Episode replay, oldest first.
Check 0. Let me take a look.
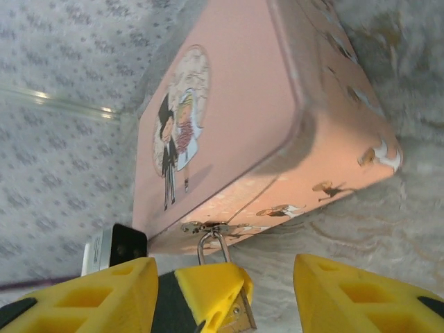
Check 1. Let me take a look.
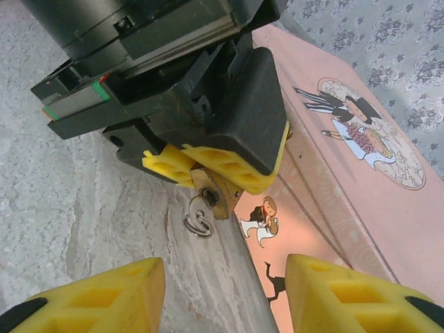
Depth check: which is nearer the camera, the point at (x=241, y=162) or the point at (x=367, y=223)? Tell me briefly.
It's the point at (x=241, y=162).
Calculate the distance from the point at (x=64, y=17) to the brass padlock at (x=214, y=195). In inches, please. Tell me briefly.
About 3.3 in.
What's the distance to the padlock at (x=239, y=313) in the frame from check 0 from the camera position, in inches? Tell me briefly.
It's 6.3 in away.
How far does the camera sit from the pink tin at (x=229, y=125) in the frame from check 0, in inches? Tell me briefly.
About 6.4 in from the camera.
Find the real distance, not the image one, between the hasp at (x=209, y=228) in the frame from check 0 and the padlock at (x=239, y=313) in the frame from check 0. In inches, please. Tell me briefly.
Approximately 2.4 in.
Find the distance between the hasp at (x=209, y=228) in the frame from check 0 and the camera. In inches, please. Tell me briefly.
7.8 in.
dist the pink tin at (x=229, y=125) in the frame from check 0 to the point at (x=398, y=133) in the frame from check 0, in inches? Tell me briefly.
Estimated: 4.3 in.
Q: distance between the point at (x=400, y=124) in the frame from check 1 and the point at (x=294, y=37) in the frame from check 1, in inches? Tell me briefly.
Roughly 16.5 in.
